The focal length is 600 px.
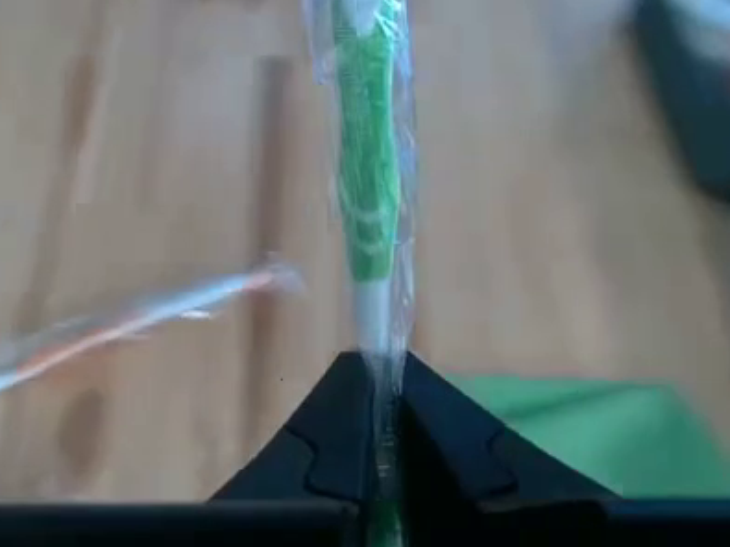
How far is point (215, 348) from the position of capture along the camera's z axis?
0.899 feet

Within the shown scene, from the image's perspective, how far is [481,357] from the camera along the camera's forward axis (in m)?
0.31

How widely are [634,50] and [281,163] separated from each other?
0.941 feet

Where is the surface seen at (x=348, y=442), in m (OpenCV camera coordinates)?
(-0.002, 0.020, 0.070)

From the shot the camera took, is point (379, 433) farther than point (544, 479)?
Yes

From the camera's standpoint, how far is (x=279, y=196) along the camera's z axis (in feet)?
1.05

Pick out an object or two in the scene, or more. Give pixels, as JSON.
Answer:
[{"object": "clear wrapper", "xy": [365, 104]}]

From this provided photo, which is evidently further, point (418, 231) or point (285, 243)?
point (418, 231)

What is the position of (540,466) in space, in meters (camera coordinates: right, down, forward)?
(0.019, 0.021, 0.065)

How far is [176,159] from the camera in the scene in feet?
1.02

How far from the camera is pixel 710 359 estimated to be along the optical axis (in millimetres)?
345

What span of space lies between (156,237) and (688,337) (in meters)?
0.29

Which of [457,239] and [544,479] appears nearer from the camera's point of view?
[544,479]

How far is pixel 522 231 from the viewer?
0.35m

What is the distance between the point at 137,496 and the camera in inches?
9.39

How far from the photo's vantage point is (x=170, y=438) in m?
0.25

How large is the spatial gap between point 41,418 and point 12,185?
0.12 m

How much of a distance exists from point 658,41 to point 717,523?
459 millimetres
